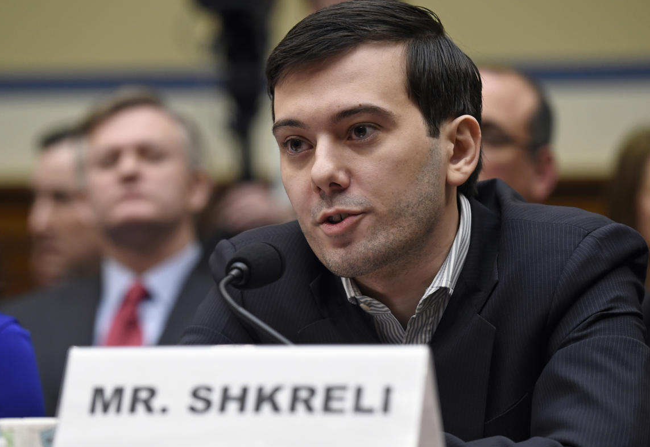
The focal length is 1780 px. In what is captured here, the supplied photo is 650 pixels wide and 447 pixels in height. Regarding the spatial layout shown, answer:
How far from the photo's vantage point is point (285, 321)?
3.18m

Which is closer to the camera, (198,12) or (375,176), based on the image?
(375,176)

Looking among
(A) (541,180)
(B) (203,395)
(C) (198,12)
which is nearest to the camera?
(B) (203,395)

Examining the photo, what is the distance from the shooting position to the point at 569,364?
2682 mm

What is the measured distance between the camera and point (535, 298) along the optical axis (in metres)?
2.92

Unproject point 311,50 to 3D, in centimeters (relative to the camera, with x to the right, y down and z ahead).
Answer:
(-2, -28, 287)

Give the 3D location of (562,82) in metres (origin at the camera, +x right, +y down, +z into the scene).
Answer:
(1.30, -0.77, 9.78)

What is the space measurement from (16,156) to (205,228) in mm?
3764

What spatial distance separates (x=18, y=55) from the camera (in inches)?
421

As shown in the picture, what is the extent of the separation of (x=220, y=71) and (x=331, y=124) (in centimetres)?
494

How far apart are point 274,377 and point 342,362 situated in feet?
0.26

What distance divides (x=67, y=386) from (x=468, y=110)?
4.20 feet

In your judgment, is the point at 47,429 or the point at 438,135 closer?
the point at 47,429

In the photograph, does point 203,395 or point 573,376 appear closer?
point 203,395

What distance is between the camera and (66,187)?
24.7 ft

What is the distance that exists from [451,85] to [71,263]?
447 centimetres

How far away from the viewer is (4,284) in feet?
15.8

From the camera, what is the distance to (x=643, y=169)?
230 inches

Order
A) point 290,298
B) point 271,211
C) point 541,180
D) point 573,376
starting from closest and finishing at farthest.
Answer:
point 573,376 < point 290,298 < point 541,180 < point 271,211

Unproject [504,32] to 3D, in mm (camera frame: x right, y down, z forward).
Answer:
(1013, -1079, 10056)

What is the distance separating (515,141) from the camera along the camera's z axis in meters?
5.13

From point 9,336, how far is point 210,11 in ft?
11.9

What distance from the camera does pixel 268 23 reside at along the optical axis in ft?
24.0
